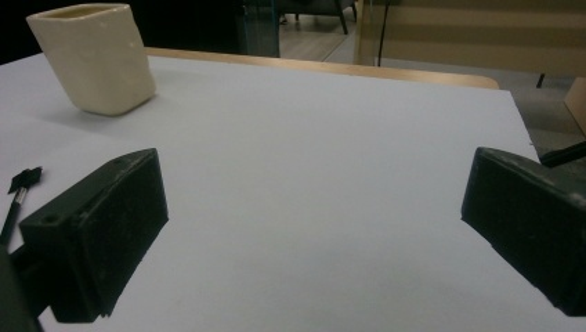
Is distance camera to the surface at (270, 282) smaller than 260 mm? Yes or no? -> Yes.
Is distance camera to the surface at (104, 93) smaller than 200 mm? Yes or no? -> No.
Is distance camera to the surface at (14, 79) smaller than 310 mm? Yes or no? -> No.
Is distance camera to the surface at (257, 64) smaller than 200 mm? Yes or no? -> No.
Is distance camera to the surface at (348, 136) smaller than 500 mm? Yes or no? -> Yes.
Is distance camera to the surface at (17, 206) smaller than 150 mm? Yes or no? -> No.
